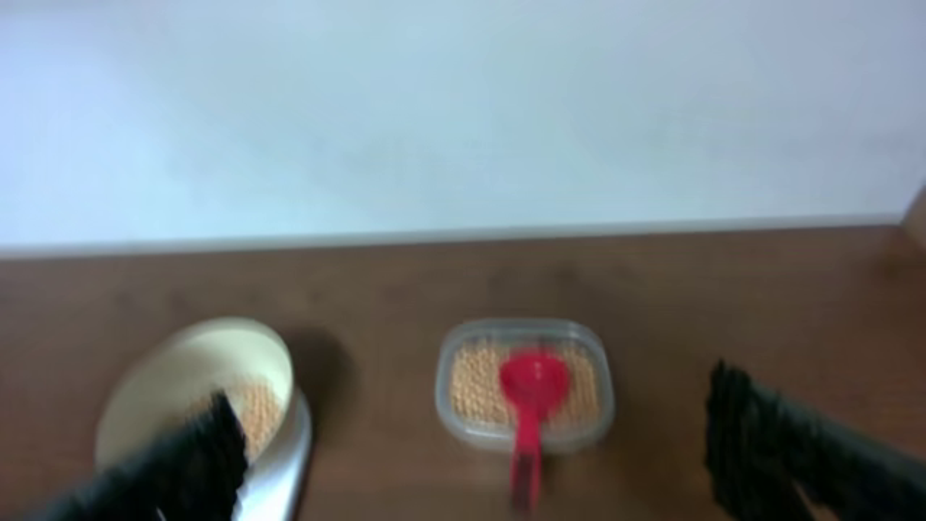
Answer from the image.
How far in front of the end effector tip, along its axis, is the red plastic scoop? Round it. Tell me briefly. -> Roughly 29 cm.
Do you need to move left to be aligned with the red plastic scoop? Reply YES or NO. -> NO
